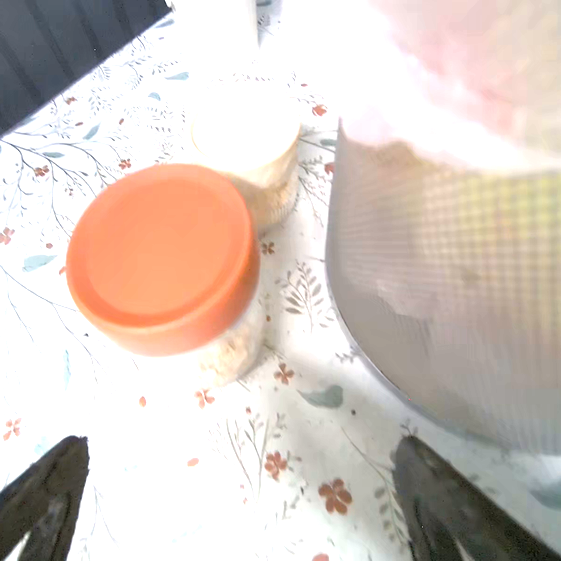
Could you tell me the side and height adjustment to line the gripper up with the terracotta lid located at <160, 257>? 34 millimetres left, then 39 millimetres up
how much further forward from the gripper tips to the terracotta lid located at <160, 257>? 51 millimetres
